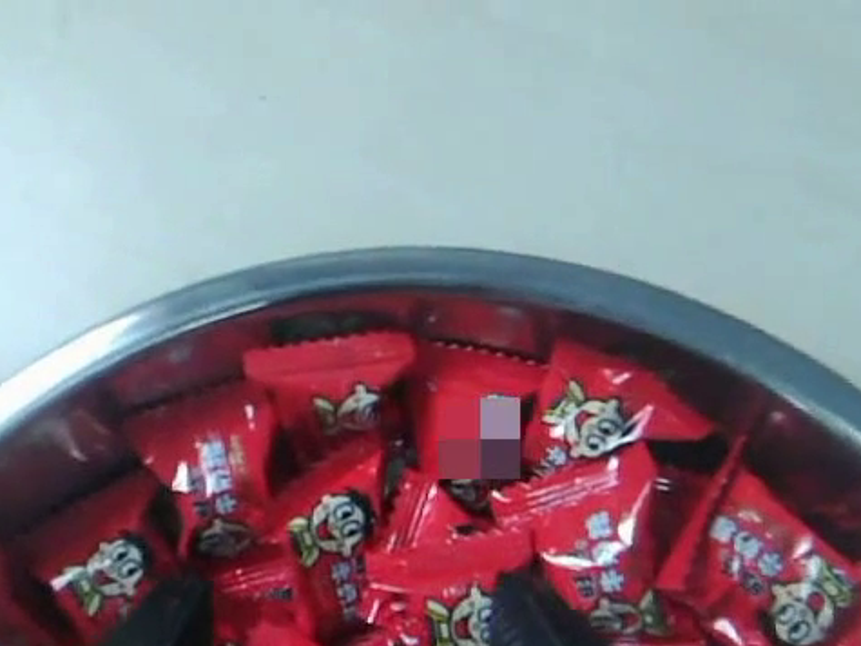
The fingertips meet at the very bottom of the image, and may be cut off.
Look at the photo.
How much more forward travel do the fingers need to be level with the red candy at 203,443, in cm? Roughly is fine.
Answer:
5 centimetres
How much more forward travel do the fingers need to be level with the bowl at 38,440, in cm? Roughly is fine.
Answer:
5 centimetres
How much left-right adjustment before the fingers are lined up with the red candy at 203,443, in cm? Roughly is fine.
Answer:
3 centimetres to the left
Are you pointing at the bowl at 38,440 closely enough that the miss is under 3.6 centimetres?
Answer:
no
